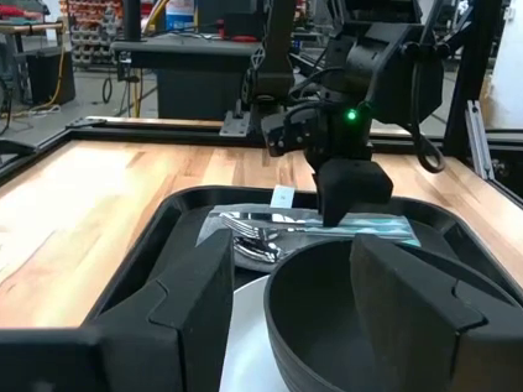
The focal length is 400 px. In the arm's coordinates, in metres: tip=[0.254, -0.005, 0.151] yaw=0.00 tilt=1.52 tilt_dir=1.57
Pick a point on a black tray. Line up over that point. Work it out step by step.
Black tray: pixel (444, 234)
Where the gripper would land: below the picture
Error right in the picture ≈ 0.225 m
Error up in the picture ≈ 0.331 m
Picture right, in the arm's axes = (cos(yaw), sin(yaw)) = (cos(0.00), sin(0.00)) = (1.000, 0.000)
Picture up, in the arm's axes = (-sin(yaw), cos(yaw)) = (0.000, 1.000)
Move = error right · picture right + error up · picture up = 0.225 · (1.000, 0.000) + 0.331 · (0.000, 1.000) = (0.225, 0.331) m
Goal = tip + move = (0.254, -0.005) + (0.225, 0.331) = (0.479, 0.326) m
Length of the move = √(0.225² + 0.331²) = 0.400 m
Lined up before moving (within 0.02 m)? 0.400 ≥ 0.02, so no
